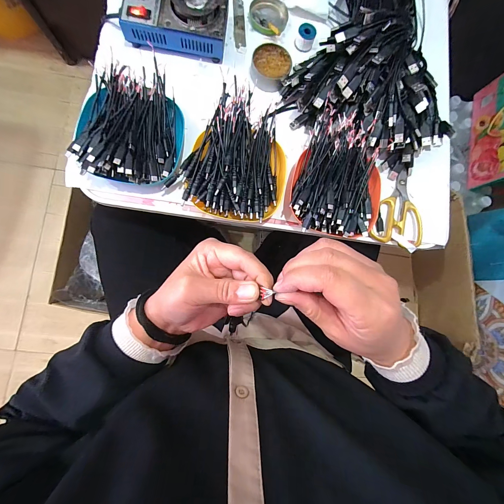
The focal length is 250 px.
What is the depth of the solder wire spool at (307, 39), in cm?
42.9
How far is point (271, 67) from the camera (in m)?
0.403
